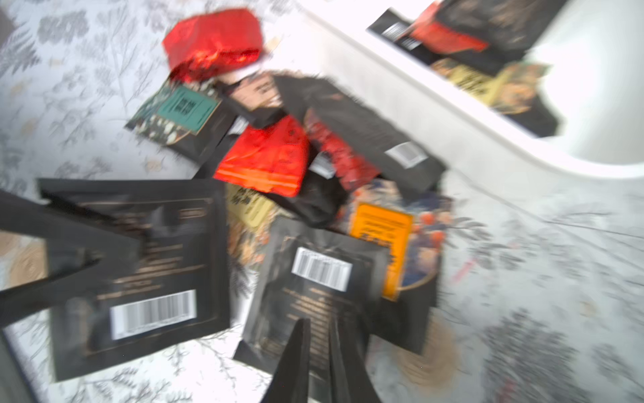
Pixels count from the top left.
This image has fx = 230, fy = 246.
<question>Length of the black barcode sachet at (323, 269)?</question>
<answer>3.6 centimetres</answer>
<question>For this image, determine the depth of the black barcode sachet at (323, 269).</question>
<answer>14.2 centimetres</answer>
